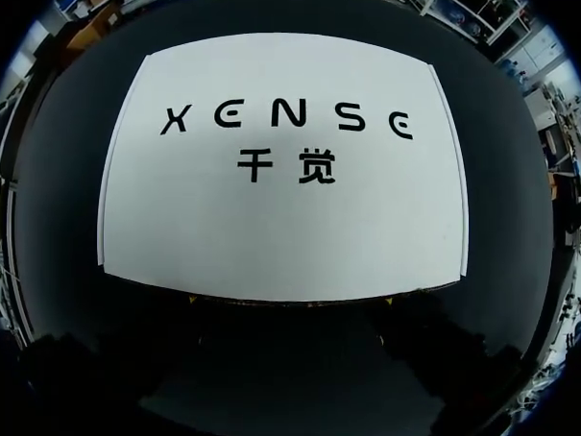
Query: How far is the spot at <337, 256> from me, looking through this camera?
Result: approx. 7.5 cm
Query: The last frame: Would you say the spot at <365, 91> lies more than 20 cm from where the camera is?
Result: no
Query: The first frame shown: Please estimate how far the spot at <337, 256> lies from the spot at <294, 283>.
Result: approx. 1.9 cm
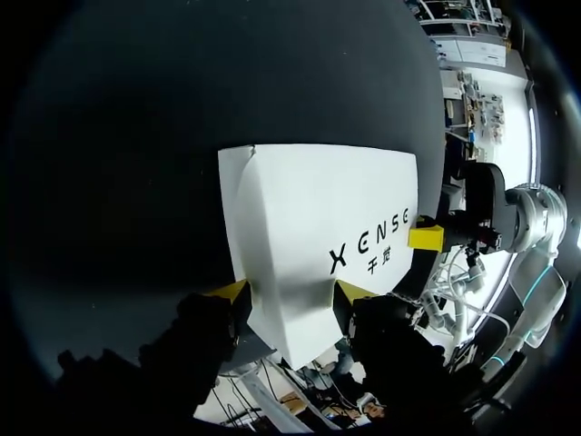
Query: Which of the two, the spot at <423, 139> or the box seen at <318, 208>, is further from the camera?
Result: the spot at <423, 139>
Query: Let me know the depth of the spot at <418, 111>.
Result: approx. 25.7 cm
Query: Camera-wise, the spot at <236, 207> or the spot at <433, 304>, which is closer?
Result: the spot at <236, 207>
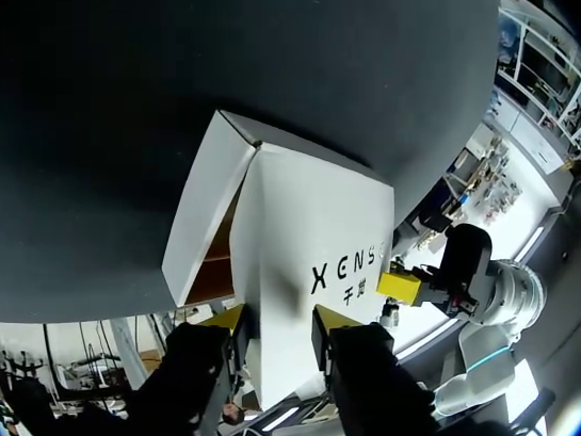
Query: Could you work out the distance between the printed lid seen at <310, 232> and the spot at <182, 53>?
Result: approx. 11.1 cm
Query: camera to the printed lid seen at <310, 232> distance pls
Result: approx. 12.1 cm
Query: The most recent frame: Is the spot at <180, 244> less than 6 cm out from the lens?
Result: no
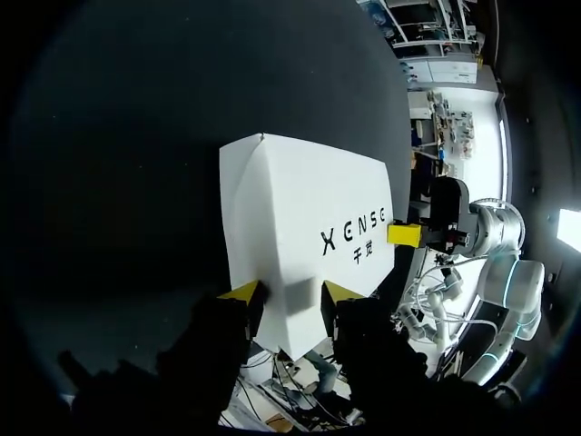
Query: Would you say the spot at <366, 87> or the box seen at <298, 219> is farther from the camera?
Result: the spot at <366, 87>
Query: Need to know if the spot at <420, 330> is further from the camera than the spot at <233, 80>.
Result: yes
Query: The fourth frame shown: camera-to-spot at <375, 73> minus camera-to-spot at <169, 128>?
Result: approx. 19.9 cm
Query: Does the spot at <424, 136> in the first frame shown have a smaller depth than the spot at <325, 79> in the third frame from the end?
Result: yes
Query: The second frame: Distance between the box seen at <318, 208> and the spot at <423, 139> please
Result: approx. 33.8 cm
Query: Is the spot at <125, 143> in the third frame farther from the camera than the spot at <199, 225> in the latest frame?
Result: no
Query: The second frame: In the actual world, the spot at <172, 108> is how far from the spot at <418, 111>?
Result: approx. 36.9 cm
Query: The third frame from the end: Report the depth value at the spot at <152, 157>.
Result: approx. 7.9 cm
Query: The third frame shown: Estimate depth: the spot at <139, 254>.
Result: approx. 14.1 cm
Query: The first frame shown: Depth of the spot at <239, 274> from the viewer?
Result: approx. 7.4 cm
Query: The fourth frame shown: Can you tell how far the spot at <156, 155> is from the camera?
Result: approx. 9.2 cm
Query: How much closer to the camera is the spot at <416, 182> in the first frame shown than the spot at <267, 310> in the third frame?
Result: 2.4 cm
